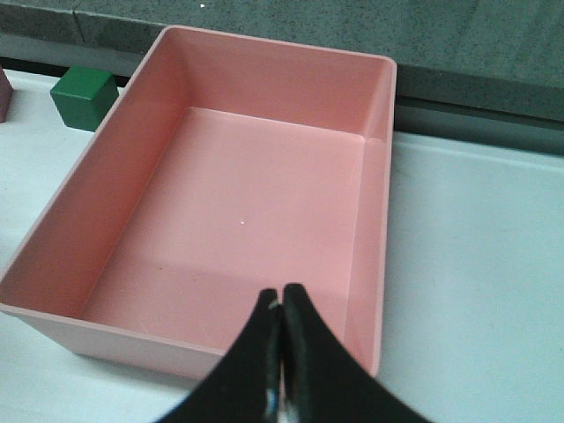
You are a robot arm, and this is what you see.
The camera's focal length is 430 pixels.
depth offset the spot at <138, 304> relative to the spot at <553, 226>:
-0.077 m
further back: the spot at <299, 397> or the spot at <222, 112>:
the spot at <222, 112>
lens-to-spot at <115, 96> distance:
0.492 m
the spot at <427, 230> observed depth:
0.435 m
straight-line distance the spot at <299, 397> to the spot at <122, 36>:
0.494 m
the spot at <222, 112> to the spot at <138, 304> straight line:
0.250 m
